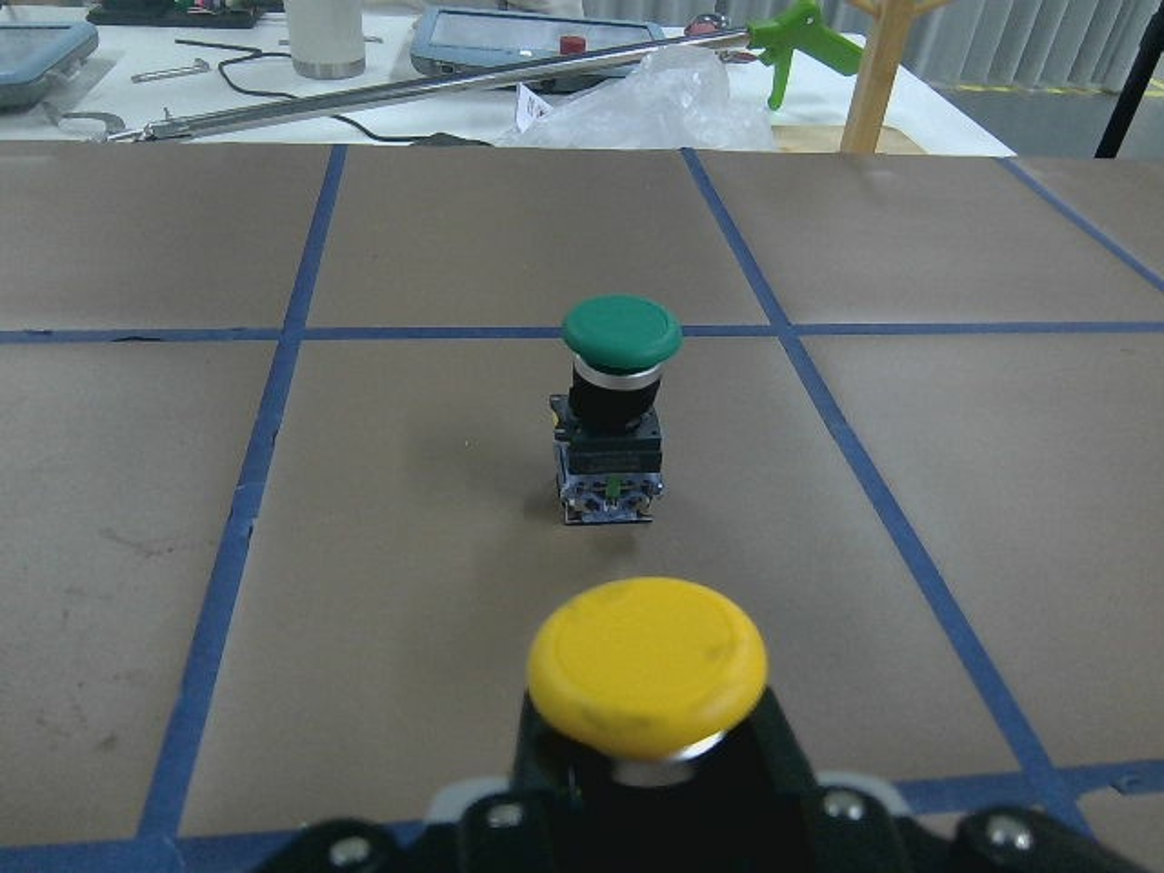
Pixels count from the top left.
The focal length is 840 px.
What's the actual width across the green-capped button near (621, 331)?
3.8 cm.
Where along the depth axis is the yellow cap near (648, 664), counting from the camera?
13.8 cm.
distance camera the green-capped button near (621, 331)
26.6 cm.
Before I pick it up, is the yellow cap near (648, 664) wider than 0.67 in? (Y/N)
Y.
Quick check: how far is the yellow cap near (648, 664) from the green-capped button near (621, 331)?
14.6 cm.
